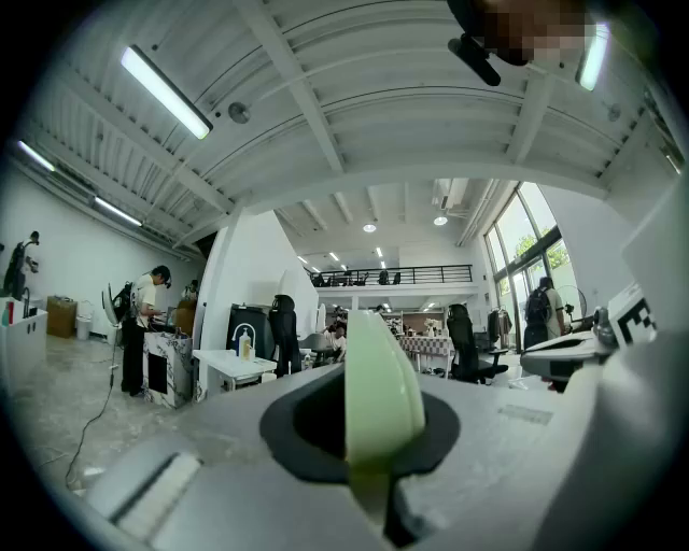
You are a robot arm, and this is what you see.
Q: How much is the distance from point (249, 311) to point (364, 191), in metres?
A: 5.852 m.
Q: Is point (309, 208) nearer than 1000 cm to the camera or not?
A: Yes.
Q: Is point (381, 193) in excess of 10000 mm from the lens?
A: No.
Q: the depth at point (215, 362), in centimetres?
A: 100.3 cm.
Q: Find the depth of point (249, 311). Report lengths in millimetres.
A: 1725 mm.
